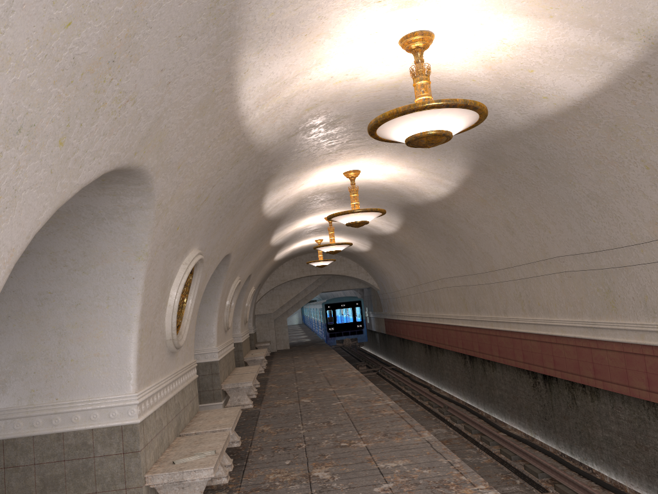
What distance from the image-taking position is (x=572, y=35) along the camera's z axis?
4607mm

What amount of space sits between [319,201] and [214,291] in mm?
2824

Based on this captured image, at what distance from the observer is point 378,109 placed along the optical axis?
6.62 meters

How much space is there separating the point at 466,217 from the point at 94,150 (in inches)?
327

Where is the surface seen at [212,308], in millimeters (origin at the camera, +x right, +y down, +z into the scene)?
(-2245, 1181, 10968)

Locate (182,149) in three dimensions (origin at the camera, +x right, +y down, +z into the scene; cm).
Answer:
(-110, -73, 427)

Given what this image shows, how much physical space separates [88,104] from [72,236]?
2194mm

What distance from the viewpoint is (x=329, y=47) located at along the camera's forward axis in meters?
4.58

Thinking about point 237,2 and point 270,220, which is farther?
point 270,220

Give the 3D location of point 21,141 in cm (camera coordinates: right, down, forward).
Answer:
(-125, -43, 232)

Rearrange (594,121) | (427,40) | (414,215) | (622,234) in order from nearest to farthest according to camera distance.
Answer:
(427,40) < (594,121) < (622,234) < (414,215)

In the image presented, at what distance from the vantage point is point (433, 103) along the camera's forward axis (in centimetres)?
432

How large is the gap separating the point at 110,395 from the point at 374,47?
3810 mm

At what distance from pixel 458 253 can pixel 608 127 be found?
686cm

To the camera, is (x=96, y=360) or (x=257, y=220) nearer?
(x=96, y=360)

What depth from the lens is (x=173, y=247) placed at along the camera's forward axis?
562 cm

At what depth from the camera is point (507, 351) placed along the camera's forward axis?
11072mm

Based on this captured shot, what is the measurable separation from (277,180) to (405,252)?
28.0 ft

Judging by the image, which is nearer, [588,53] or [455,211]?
[588,53]

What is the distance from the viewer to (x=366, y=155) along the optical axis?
8.67 metres

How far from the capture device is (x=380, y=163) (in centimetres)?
922

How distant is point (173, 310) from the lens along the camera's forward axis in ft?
20.4

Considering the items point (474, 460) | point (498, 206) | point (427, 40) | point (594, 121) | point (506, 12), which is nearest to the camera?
point (506, 12)
